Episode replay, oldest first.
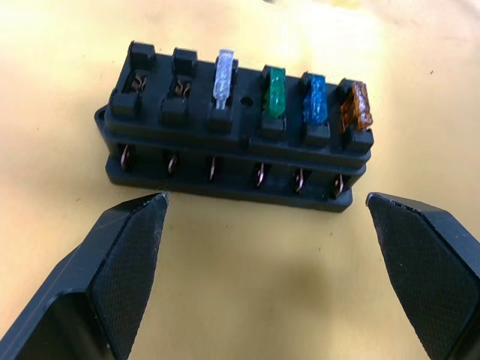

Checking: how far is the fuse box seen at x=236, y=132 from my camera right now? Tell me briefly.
The fuse box seen at x=236, y=132 sits about 4.0 inches away.
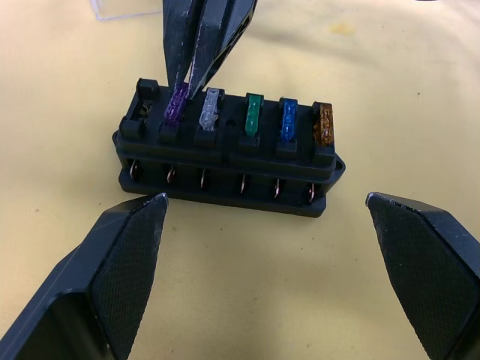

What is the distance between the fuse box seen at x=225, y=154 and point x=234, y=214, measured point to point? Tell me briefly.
Estimated: 1.3 inches.
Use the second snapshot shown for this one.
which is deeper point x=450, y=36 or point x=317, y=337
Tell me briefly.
Point x=450, y=36 is the farther one.
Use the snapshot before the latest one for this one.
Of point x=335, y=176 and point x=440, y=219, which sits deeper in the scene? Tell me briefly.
That would be point x=335, y=176.
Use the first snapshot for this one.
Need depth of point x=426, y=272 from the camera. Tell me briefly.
Approximately 2.8 inches.
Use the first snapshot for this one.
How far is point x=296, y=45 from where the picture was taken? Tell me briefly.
6.9 inches, roughly.
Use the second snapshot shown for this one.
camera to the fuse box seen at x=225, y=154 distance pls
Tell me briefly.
Approximately 4.8 inches.
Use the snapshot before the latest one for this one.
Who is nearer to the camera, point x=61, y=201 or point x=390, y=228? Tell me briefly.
Point x=390, y=228 is nearer.
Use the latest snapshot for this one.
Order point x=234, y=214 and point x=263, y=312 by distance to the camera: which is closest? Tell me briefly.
Point x=263, y=312 is closer to the camera.
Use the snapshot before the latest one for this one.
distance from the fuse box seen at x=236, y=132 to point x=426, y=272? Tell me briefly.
approx 2.7 inches
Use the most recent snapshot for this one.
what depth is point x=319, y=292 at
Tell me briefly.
Approximately 4.9 inches.
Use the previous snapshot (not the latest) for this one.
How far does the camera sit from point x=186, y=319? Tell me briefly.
Around 3.8 inches.
